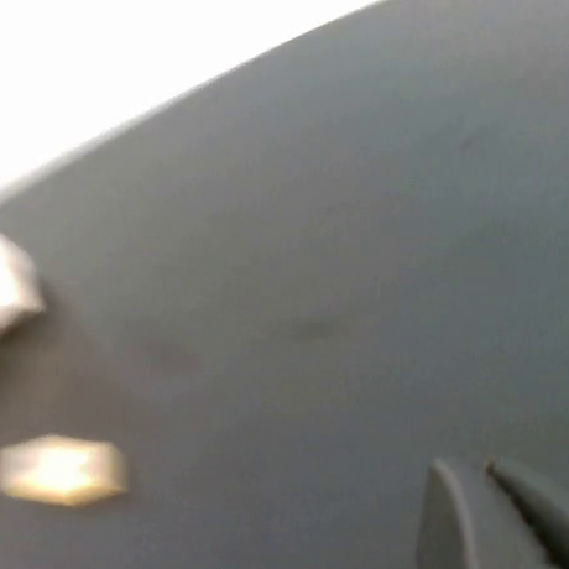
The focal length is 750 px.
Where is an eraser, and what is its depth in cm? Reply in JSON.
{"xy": [59, 470], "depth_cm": 36.9}
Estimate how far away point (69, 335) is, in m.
0.432
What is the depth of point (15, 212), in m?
0.547
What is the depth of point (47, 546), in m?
0.345
